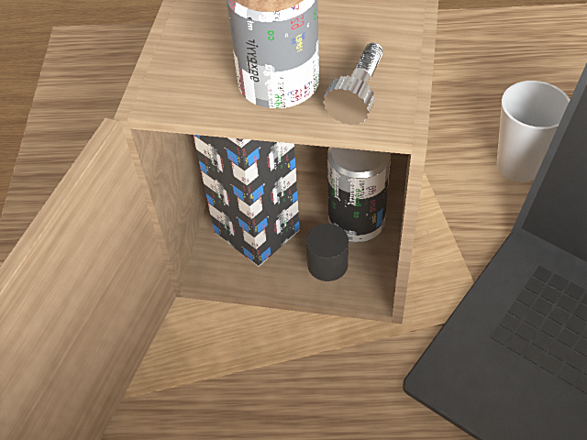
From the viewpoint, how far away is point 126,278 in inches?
28.45

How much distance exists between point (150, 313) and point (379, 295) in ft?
0.81

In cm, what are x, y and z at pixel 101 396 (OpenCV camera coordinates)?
(-18.5, 17.0, 73.7)

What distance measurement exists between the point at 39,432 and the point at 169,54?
0.34 m

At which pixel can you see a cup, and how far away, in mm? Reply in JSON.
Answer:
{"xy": [523, 138], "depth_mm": 873}

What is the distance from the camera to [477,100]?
1030mm

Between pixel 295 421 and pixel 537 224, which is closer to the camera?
pixel 295 421

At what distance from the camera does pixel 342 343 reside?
0.82 meters

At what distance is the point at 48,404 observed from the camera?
64.2 cm

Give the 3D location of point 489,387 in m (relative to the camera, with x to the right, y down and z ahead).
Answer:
(0.197, 0.168, 0.770)

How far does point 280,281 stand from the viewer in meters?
0.85

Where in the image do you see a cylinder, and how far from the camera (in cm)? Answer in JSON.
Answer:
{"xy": [327, 252], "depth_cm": 81.8}

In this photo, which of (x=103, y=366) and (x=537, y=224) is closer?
(x=103, y=366)

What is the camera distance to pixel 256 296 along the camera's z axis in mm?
844

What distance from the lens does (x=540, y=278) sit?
84.3 centimetres

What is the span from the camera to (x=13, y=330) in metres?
0.56

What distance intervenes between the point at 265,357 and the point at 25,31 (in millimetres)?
1766

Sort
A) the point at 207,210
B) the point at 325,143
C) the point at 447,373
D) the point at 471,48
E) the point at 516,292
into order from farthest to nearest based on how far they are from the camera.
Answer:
1. the point at 471,48
2. the point at 207,210
3. the point at 516,292
4. the point at 447,373
5. the point at 325,143

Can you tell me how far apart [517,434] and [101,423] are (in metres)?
0.41
